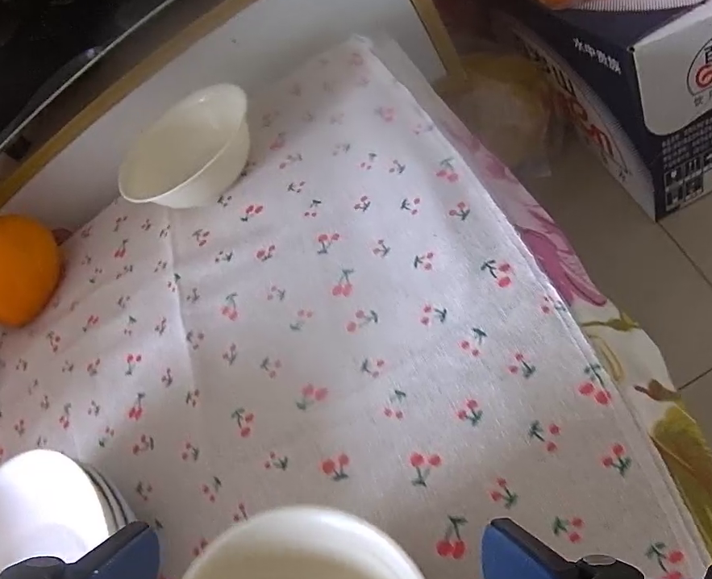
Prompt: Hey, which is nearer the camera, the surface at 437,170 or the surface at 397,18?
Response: the surface at 437,170

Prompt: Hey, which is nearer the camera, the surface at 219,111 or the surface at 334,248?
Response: the surface at 334,248

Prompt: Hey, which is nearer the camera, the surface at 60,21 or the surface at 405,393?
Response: the surface at 405,393

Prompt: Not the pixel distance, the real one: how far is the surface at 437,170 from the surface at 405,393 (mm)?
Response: 135 millimeters

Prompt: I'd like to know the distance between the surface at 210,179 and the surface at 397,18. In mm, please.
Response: 233 millimeters

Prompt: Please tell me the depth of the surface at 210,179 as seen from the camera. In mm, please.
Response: 397 millimeters

